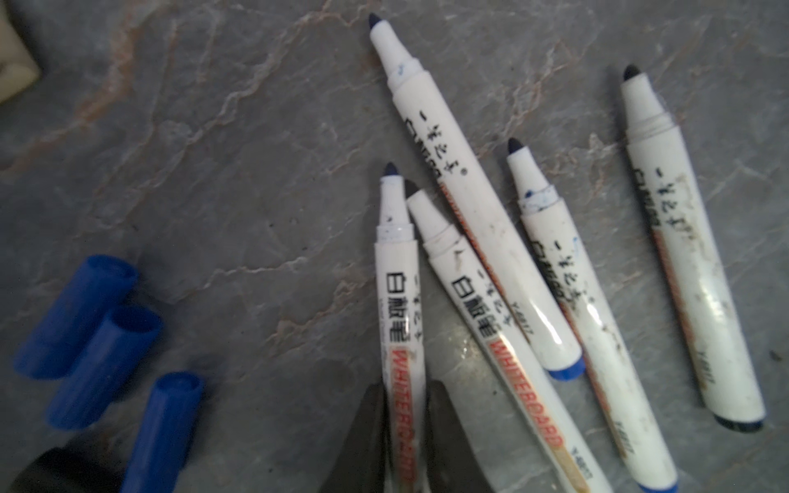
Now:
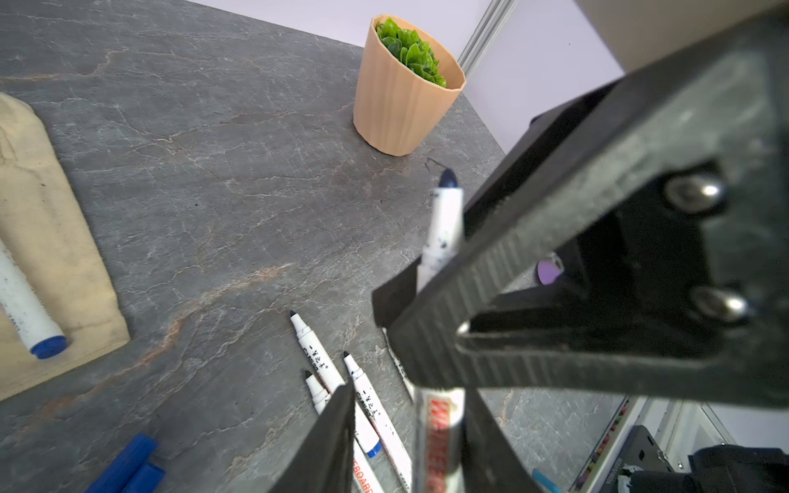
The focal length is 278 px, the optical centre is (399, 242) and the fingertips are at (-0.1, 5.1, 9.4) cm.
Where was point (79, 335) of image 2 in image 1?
out of view
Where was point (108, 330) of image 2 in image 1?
out of view
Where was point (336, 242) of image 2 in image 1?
out of view
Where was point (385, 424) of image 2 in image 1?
[603, 325]
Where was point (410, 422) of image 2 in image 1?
[647, 320]
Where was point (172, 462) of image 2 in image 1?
[176, 309]
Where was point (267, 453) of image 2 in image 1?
[338, 324]
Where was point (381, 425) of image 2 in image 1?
[594, 326]
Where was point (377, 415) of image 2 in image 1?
[585, 304]
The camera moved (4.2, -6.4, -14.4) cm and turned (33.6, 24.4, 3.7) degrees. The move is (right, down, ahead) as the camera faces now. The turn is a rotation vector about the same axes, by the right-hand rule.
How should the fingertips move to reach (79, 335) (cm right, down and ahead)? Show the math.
Match in image 1: out of view, so can't triangulate
Depth: about 17.4 cm
Right of the camera: about -20.1 cm
Down from the camera: about 5.5 cm
From the fingertips = (right, down, depth) - fingertips = (-20.1, 5.5, 17.4) - (-0.1, 5.1, 9.4) = (-20.0, 0.4, 8.0) cm
Would closing now pinch that exact spot? no
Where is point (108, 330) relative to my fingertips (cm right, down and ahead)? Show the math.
Match in image 1: out of view, so can't triangulate
Depth: about 18.0 cm
Right of the camera: about -19.0 cm
Down from the camera: about 5.4 cm
From the fingertips = (right, down, depth) - fingertips = (-19.0, 5.4, 18.0) - (-0.1, 5.1, 9.4) = (-18.9, 0.3, 8.6) cm
Would closing now pinch that exact spot? no
